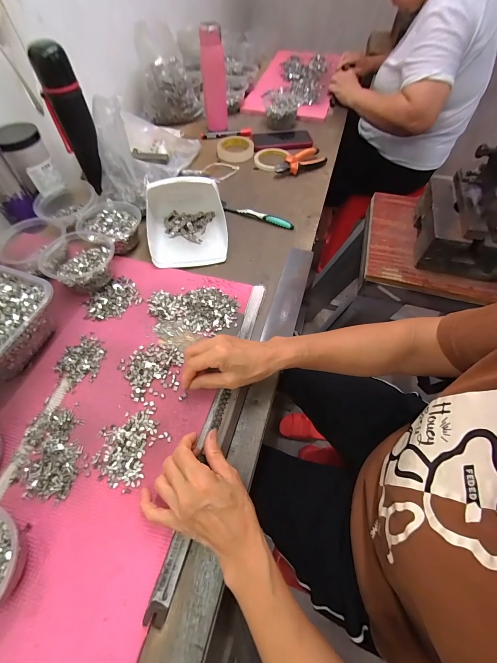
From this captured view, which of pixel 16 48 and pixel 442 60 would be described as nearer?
pixel 16 48

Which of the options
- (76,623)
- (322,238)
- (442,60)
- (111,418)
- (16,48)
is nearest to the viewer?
(76,623)

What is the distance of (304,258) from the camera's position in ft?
1.817

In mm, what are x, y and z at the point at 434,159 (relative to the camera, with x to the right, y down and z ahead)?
(626, -586, 985)

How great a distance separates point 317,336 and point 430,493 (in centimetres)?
21.0

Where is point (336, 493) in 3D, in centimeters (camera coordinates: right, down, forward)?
(15.5, 28.8, 52.1)

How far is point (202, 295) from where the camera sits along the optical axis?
18.77 inches

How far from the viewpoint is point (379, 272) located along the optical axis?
1.958 feet

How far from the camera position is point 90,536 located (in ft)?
1.047

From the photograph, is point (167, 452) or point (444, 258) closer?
point (167, 452)

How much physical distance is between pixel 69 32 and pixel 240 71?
56.1 cm

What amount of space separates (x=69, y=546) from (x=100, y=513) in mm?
42

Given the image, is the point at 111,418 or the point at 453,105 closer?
the point at 111,418

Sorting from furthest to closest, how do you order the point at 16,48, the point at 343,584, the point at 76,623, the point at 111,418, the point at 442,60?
the point at 442,60 → the point at 16,48 → the point at 343,584 → the point at 111,418 → the point at 76,623

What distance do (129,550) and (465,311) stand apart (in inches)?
18.80

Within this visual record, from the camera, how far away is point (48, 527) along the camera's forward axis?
12.72 inches

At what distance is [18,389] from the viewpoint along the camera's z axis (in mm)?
401

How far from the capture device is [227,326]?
467mm

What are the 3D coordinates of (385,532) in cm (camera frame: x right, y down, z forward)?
(14.6, 21.5, 31.5)

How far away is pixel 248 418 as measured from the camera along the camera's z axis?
1.322 ft

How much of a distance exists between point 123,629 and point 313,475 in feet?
1.187

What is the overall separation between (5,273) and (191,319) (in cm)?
29.0

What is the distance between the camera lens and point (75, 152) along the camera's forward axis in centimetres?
58.8
